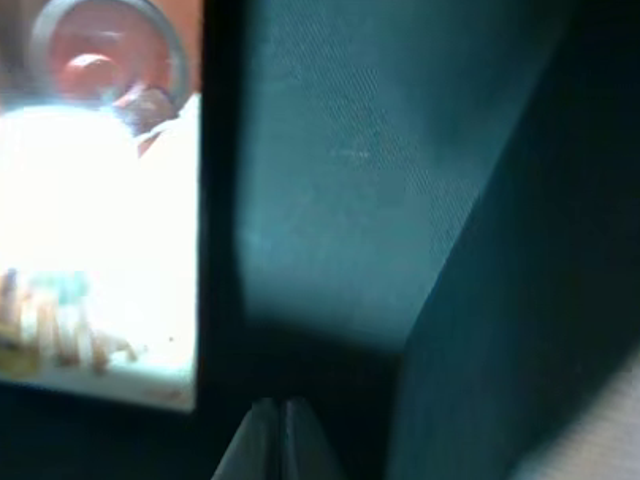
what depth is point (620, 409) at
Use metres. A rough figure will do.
0.18
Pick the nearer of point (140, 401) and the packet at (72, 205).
packet at (72, 205)
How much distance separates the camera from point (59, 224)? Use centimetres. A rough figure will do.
13
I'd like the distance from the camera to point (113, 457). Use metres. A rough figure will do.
0.15
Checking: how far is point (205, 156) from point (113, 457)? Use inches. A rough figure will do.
4
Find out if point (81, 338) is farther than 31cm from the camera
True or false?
false
